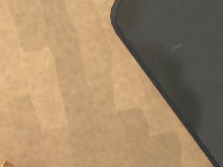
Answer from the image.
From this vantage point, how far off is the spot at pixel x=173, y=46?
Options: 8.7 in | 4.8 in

4.8 in

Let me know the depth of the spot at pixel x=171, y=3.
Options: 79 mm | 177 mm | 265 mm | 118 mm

118 mm

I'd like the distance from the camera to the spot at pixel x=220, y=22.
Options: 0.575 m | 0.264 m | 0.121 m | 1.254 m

0.121 m

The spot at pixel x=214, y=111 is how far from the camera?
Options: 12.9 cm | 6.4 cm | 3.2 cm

12.9 cm

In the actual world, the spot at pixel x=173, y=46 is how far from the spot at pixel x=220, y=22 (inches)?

0.7 in.

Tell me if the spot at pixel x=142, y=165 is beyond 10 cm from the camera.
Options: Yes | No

Yes

